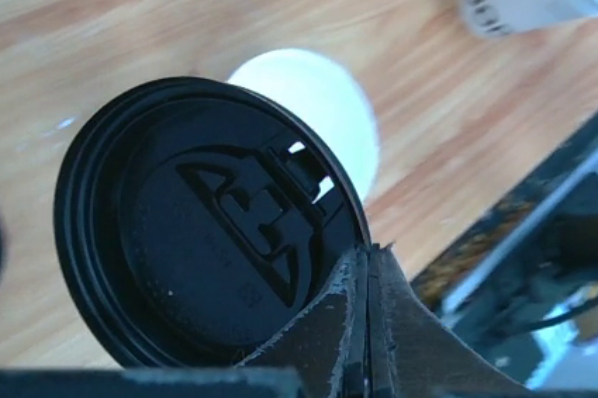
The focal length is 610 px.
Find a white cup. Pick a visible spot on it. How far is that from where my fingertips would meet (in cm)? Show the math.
Where the fingertips would meet: pixel (368, 257), depth ≈ 14.9 cm
White cup: pixel (290, 75), depth ≈ 29.7 cm
Ahead = object depth - fingertip depth = 29.7 - 14.9 = 14.8 cm
Right of the fingertips ≈ -3.9 cm
Down from the fingertips ≈ -7.1 cm
Total distance = √(ahead² + right² + down²) = √(14.8² + (-3.9)² + (-7.1)²) = 16.9 cm
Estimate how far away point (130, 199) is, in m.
0.168
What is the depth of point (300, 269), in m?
0.160
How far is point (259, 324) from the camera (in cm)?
16.6
